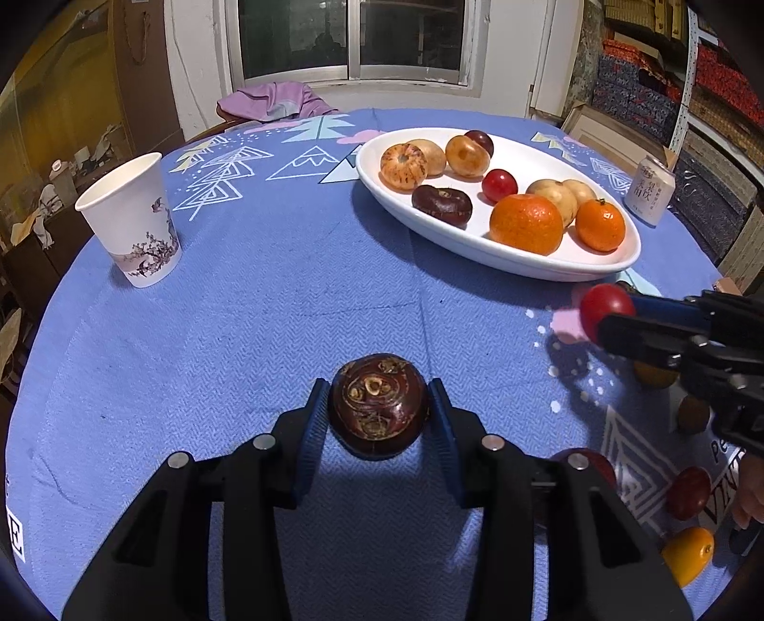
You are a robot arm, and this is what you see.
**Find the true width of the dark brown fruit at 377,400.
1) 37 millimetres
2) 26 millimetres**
1

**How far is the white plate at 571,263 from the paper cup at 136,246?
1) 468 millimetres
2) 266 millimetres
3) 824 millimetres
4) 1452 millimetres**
2

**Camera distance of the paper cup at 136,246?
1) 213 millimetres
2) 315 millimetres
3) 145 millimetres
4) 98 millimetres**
3

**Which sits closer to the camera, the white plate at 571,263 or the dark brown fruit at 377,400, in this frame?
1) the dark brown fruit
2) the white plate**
1

